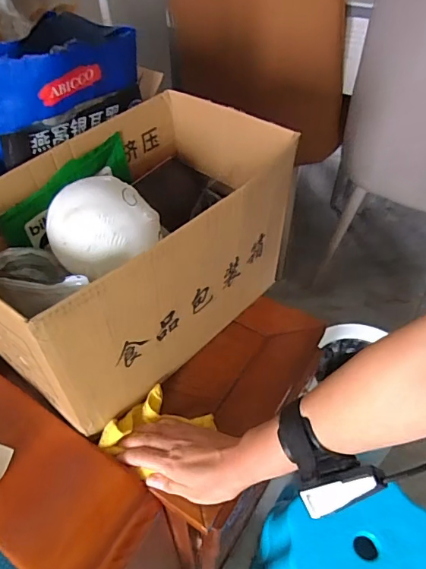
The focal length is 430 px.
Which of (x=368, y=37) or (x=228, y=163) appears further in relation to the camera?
(x=368, y=37)

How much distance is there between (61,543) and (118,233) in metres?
0.313

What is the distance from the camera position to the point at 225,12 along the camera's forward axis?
86.0 cm

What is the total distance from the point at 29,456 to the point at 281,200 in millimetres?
411

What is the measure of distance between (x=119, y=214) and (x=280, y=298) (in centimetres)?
99.8

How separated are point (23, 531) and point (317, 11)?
0.983 m

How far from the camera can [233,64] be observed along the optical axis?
3.055 ft

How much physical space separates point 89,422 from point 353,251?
122.0cm

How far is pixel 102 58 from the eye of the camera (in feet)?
1.569

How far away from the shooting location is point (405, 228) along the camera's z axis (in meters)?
1.583

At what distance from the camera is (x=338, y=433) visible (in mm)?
368

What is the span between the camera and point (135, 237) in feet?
1.399

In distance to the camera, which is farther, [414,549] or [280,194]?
[414,549]

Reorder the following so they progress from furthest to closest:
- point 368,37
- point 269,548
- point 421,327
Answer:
1. point 368,37
2. point 269,548
3. point 421,327

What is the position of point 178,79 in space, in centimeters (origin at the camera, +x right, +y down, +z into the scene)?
(-8.0, -42.8, 94.1)

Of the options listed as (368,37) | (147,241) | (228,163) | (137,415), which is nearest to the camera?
(147,241)

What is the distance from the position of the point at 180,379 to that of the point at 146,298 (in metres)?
0.192

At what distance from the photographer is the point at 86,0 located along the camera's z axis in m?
0.908

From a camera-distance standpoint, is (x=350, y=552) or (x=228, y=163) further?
(x=350, y=552)

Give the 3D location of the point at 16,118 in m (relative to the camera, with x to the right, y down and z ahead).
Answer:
(-0.213, -0.177, 0.455)

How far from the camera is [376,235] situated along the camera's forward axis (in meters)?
1.556

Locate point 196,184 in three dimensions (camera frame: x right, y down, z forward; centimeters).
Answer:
(-2.7, -13.4, 60.9)

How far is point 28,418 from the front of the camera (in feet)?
1.558
